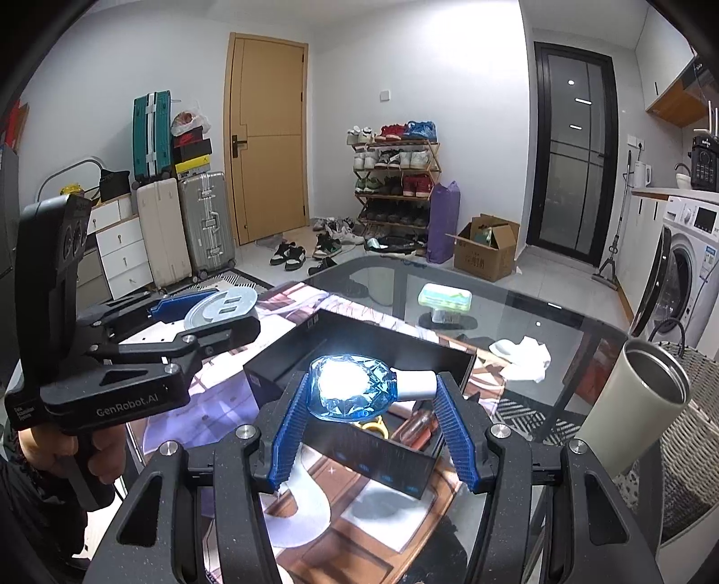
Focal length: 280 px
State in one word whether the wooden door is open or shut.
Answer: Shut
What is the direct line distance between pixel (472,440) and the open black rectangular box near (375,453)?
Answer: roughly 0.13 metres
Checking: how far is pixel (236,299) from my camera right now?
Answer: roughly 0.17 metres
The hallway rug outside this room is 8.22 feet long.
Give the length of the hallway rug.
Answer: 8.22 feet
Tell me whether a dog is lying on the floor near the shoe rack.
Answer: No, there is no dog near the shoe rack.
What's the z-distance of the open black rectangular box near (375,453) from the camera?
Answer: roughly 0.18 metres
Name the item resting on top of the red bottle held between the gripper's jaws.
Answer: The bottle held between the jaws is blue, not red, and nothing is resting on top of it.
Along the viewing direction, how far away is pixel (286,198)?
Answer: roughly 2.57 metres
